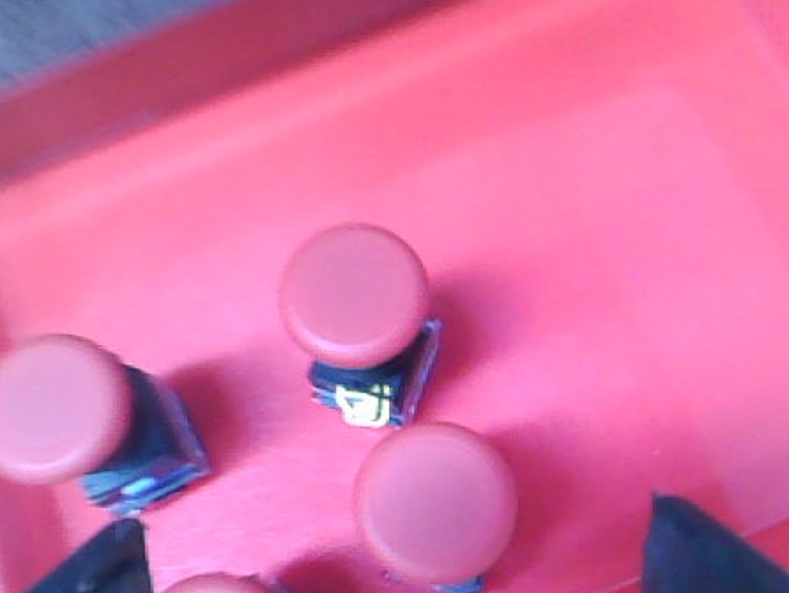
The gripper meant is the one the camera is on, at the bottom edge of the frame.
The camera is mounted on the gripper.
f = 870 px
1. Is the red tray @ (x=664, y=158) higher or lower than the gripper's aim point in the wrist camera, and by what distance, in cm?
2.3 cm up.
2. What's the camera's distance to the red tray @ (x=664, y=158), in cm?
30.2 cm.
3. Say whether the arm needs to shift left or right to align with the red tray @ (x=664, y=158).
Right.
